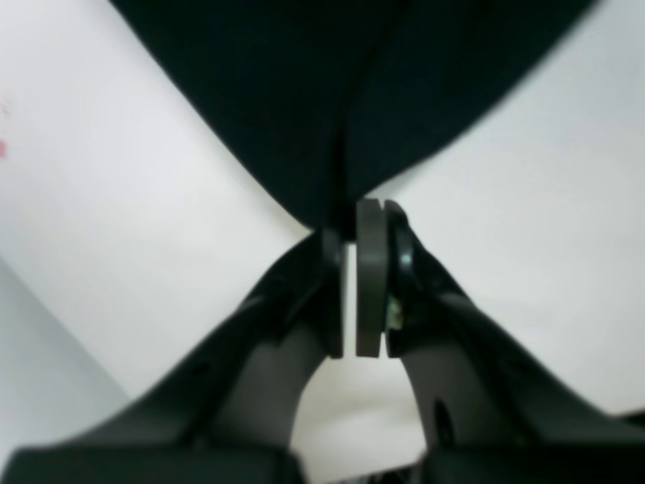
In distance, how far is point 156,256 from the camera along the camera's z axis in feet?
0.935

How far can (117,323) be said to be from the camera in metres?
0.363

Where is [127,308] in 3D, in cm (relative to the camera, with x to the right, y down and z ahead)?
(-17.0, 5.9, 34.3)

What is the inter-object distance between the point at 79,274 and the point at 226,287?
0.192 metres

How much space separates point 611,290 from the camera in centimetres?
12.7

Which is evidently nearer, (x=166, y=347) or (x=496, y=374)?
(x=496, y=374)

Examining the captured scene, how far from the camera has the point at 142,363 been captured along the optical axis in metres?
0.375

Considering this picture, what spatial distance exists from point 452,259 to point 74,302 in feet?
1.261

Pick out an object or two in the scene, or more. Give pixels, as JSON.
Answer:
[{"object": "T-shirt", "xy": [328, 88]}]

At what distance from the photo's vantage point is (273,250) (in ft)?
0.683

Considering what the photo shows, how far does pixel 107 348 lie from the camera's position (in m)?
0.398

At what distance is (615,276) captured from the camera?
0.124m

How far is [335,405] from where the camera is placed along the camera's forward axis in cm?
24.5

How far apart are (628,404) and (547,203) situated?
98 mm

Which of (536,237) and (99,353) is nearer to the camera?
(536,237)

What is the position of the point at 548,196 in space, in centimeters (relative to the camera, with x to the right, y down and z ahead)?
(8.3, -1.7, 12.6)

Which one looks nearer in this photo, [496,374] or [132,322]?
[496,374]
